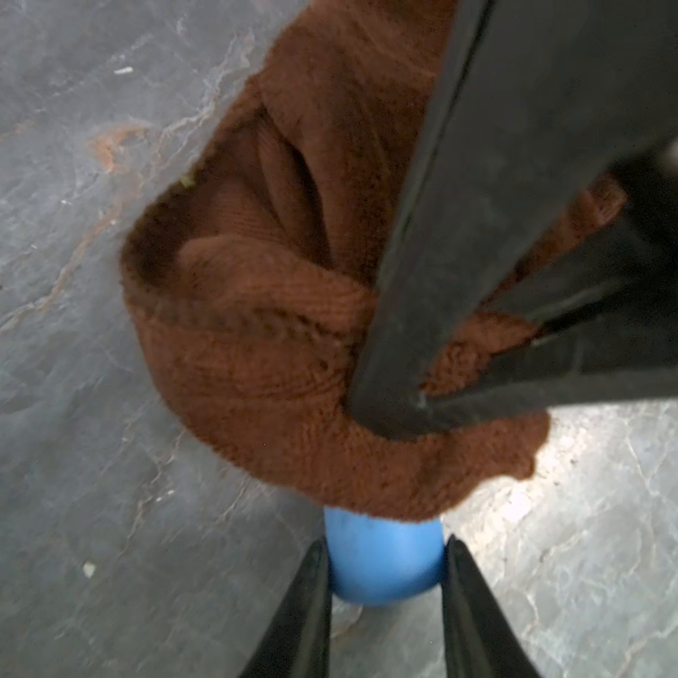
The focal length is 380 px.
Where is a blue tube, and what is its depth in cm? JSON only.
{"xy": [386, 556], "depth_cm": 8.0}
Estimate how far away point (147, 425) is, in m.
0.11
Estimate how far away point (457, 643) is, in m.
0.08
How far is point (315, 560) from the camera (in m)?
0.08
